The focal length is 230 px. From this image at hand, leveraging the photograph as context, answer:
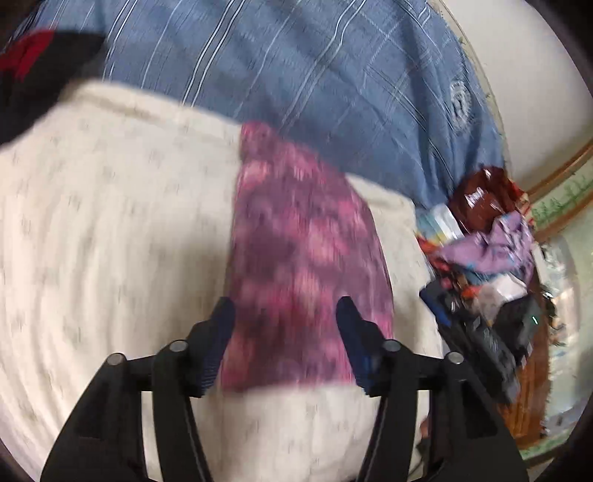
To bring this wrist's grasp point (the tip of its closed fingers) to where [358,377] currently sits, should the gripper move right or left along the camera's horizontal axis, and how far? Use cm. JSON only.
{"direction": "right", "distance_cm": 2.6}

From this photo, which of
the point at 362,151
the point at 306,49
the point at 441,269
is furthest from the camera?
the point at 441,269

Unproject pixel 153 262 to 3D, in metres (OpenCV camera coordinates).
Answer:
(-0.101, 0.014, 0.146)

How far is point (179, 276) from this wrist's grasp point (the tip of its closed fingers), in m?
0.086

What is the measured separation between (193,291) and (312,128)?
30.9cm

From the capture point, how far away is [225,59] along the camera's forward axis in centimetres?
22.3

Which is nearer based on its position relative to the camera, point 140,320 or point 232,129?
point 140,320

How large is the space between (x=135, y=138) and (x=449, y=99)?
56.6 cm

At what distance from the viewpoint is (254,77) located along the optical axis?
25.5 cm

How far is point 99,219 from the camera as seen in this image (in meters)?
0.129

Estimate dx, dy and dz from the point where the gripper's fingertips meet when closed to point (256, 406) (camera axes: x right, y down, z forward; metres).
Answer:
(-0.025, 0.086, 0.006)

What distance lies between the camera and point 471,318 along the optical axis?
0.180m

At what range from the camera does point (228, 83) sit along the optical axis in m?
0.251

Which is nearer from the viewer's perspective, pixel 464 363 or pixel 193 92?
pixel 464 363

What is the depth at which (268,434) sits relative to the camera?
128 mm

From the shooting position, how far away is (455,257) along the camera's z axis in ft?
1.555

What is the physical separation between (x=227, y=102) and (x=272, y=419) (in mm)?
373

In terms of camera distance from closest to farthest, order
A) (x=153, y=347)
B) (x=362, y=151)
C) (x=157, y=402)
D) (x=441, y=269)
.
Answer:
(x=157, y=402) < (x=153, y=347) < (x=362, y=151) < (x=441, y=269)

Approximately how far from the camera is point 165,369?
2.22 inches

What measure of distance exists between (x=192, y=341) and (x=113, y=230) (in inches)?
4.89

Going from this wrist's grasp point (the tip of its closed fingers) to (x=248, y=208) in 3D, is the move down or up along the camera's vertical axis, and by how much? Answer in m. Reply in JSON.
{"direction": "up", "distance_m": 0.067}

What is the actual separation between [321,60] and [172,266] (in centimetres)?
33.6

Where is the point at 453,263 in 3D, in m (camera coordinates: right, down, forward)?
(0.426, 0.050, 0.480)

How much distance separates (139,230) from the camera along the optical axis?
5.82 inches

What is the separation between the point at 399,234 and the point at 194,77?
45.4cm

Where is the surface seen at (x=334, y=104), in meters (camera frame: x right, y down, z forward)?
(0.071, -0.225, 0.313)

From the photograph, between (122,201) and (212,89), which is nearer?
(122,201)
